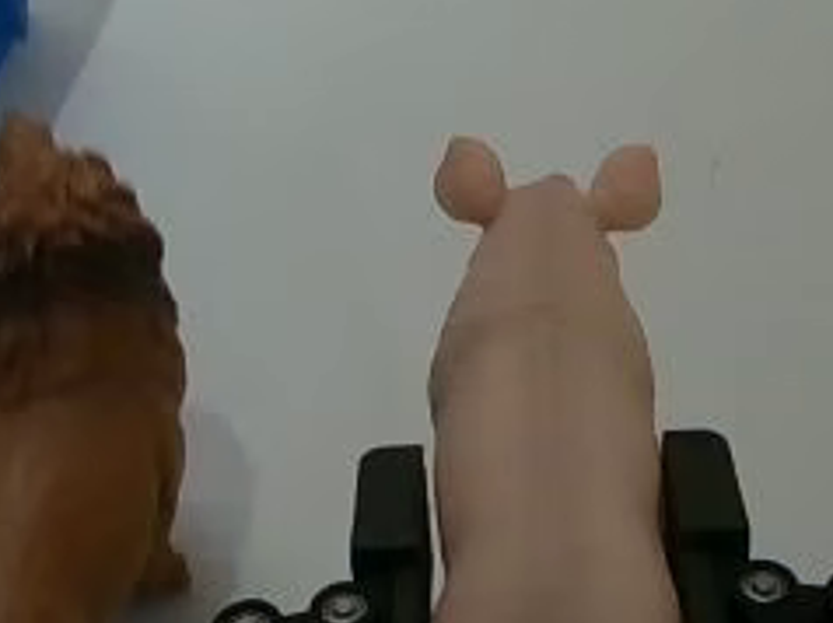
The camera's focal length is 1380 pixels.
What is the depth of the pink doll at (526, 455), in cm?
16.3
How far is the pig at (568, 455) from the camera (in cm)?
16.3
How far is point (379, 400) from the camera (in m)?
0.24
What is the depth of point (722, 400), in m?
0.25
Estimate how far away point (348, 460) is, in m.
0.23
